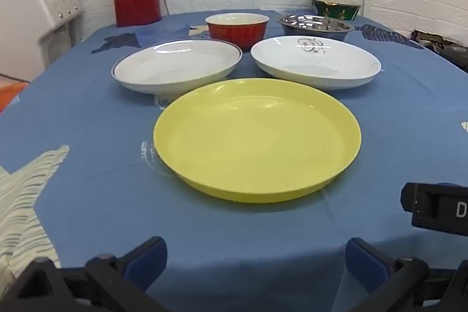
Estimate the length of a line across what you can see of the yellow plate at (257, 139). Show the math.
Physical span ≈ 17.5 cm
Edge pixels: (153, 141), (360, 141)
Span in pixels = 360 - 153 = 207 px
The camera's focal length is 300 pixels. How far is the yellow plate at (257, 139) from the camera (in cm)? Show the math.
Depth = focal length * physical span / span in pixels = 300 * 17.5 / 207 = 25.4 cm
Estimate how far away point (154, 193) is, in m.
0.21
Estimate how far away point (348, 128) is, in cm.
26.4
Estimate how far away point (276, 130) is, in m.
0.28
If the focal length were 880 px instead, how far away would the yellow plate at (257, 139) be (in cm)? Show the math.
Depth = focal length * physical span / span in pixels = 880 * 17.5 / 207 = 74.4 cm
